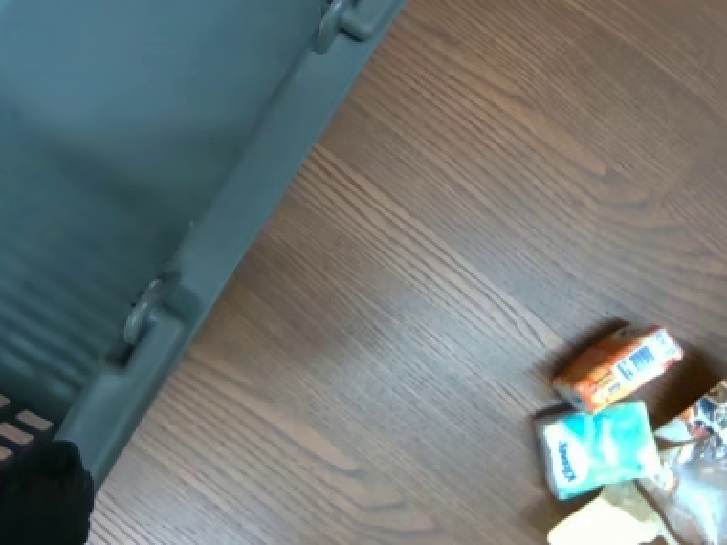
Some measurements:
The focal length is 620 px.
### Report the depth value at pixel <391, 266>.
Roughly 447 millimeters from the viewpoint.

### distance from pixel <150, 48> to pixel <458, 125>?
It comes to 218 millimeters.

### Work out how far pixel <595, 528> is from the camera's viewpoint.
It's about 409 millimeters away.

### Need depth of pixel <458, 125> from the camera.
Its depth is about 451 millimeters.

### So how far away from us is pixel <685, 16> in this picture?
The camera is 460 millimeters from pixel <685, 16>.

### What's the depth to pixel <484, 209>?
Maybe 450 millimeters.

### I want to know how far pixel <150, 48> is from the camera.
It's roughly 419 millimeters from the lens.

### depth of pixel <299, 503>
Looks like 441 millimeters.

